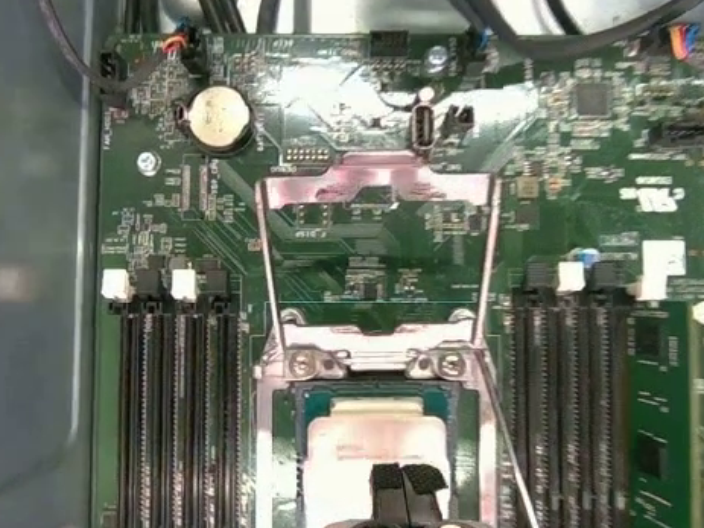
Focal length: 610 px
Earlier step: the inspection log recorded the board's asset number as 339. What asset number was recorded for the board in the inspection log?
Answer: Asset number 339
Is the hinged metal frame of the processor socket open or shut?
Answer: The hinged metal frame is open, swung back away from the processor.
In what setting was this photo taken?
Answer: Inside an open computer case
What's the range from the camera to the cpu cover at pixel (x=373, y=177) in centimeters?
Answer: 19.4
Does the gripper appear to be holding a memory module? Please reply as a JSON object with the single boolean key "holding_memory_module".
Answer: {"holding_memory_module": false}
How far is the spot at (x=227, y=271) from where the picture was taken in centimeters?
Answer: 18.4
